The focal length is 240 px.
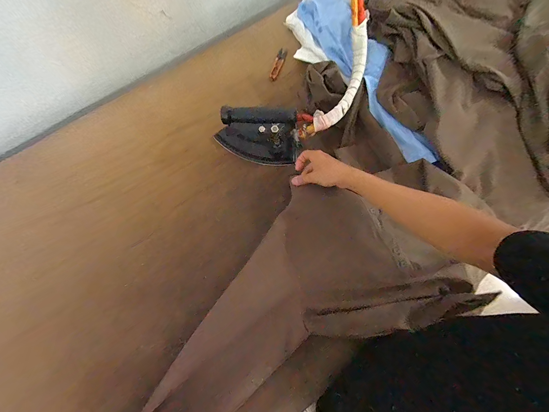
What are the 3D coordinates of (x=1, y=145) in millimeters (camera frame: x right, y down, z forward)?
(-720, -159, 644)

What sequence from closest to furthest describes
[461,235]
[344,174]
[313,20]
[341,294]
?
[461,235]
[344,174]
[341,294]
[313,20]

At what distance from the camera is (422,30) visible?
493mm

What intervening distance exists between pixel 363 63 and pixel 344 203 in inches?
12.00

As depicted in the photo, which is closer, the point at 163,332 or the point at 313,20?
the point at 163,332

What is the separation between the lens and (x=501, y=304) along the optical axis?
41.9 cm

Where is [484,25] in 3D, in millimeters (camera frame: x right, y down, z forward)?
(431, -370, 500)

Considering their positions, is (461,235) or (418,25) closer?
(461,235)

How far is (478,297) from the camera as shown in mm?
441

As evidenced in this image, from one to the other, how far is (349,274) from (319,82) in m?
0.43

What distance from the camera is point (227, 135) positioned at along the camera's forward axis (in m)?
0.57

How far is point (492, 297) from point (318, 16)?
70.5cm

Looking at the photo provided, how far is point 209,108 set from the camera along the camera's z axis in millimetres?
623

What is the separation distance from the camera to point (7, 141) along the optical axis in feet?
2.13

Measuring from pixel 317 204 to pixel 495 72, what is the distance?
414mm

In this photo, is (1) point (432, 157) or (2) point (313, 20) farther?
(2) point (313, 20)

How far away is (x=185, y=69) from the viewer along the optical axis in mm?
653

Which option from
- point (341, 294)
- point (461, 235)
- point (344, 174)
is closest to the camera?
point (461, 235)

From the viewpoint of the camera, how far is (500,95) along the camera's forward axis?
467 mm

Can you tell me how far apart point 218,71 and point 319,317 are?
0.65 meters

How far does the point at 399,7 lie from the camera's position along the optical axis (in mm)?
495

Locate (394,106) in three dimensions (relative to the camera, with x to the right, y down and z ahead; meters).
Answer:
(0.257, -0.212, 0.523)

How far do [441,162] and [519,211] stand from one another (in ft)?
0.67
